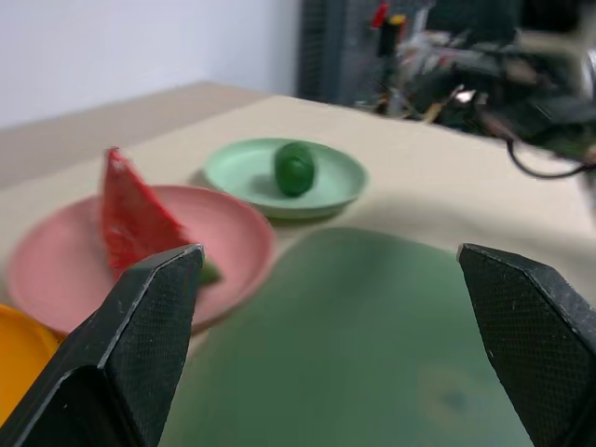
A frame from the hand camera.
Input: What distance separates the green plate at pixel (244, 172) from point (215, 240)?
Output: Approximately 15.2 cm.
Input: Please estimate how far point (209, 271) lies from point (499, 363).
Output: Approximately 23.0 cm.
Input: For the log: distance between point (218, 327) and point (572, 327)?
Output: Approximately 22.2 cm.
